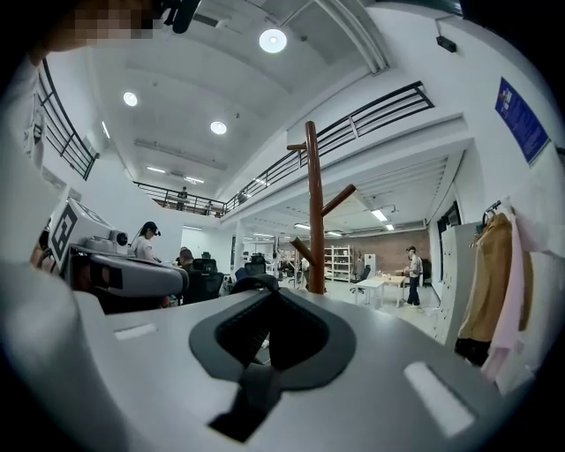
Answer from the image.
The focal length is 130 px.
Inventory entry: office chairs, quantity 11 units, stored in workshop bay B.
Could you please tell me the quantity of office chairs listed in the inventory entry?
11 units
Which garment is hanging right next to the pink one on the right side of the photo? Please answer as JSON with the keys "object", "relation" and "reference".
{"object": "tan garment", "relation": "next to", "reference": "pink garment"}
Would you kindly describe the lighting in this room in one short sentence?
The room is brightly lit by white ceiling lights.
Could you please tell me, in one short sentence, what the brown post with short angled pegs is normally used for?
It is normally used for hanging things such as coats and hats.
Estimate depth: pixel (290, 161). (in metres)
approx. 3.04 meters
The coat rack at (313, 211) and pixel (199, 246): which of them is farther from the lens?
pixel (199, 246)
